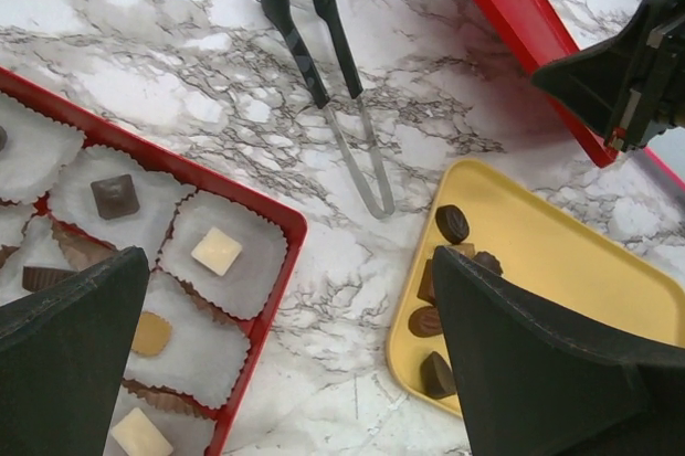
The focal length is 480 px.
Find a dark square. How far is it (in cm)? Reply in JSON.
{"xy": [114, 194], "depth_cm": 32.7}
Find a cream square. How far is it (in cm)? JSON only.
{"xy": [217, 251], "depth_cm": 33.9}
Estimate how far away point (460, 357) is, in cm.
12.1
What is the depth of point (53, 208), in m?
0.317
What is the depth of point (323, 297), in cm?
37.6
